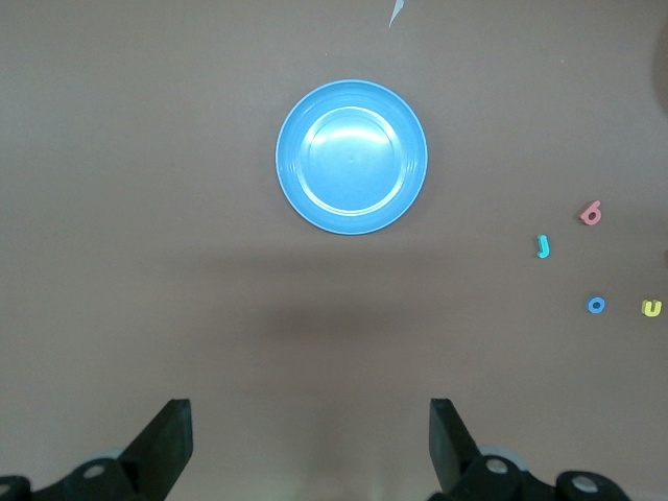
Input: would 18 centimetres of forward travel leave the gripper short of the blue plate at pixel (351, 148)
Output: yes
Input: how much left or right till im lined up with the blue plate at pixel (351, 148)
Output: right 2.8 centimetres
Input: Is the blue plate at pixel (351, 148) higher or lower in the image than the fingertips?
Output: higher
